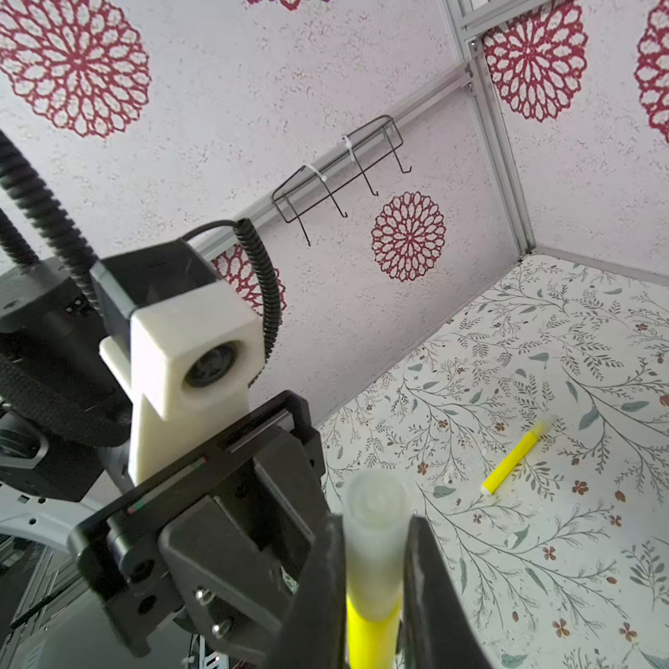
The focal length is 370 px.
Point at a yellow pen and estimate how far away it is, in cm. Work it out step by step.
Location: (541, 426)
Edge pixels: (484, 493), (546, 421)
Size in pixels = √((546 - 484)² + (493 - 421)²) = 95 px
Physical size ≈ 12.8 cm
Depth = focal length × physical size / size in pixels = 370 × 12.8 / 95 = 49.9 cm
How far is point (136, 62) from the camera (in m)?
0.522
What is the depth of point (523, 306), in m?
0.701
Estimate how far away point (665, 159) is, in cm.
51.5
